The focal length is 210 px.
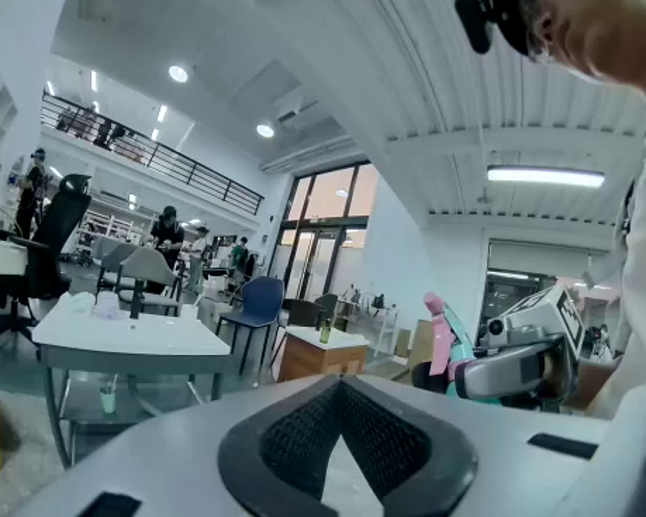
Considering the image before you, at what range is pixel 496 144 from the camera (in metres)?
1.44

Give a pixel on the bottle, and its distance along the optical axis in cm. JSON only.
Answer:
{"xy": [449, 337], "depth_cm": 15.9}

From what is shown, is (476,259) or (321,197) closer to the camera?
(476,259)

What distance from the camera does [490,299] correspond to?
2.77 metres

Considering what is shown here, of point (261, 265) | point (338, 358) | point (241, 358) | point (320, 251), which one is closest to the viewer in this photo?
point (338, 358)

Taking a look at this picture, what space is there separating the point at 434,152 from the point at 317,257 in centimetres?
406.1

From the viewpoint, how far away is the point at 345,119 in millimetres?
1754

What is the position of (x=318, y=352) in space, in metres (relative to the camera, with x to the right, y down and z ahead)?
(-0.031, 0.603, 1.282)

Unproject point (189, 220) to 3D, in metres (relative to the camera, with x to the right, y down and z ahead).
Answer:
(-4.463, -1.312, 6.505)

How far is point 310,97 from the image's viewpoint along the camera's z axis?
4622mm

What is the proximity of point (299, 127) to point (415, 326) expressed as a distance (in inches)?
231.79

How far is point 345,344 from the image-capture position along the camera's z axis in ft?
4.73

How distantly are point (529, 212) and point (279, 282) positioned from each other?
12.083 ft

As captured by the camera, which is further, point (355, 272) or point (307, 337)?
point (355, 272)

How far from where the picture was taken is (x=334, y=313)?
343.1cm

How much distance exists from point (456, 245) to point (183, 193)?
6717 millimetres

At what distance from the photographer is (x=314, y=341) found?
134.6cm

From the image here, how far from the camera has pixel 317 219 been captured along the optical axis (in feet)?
19.30
